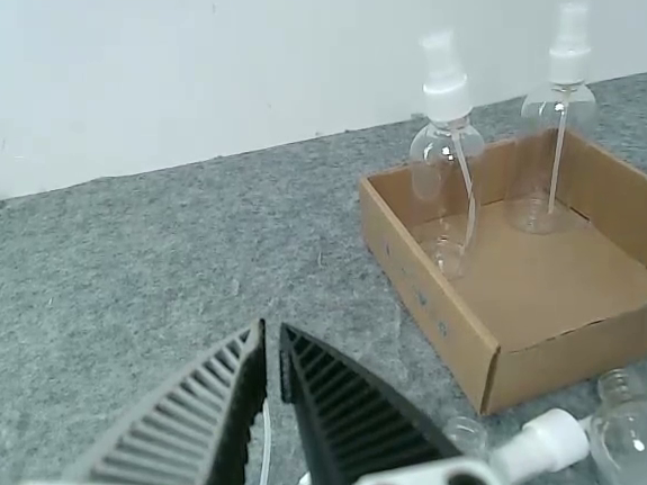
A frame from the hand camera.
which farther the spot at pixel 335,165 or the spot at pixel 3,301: the spot at pixel 335,165
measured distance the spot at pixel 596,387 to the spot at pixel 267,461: 17 cm
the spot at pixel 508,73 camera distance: 50 cm
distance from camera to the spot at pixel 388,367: 28 cm
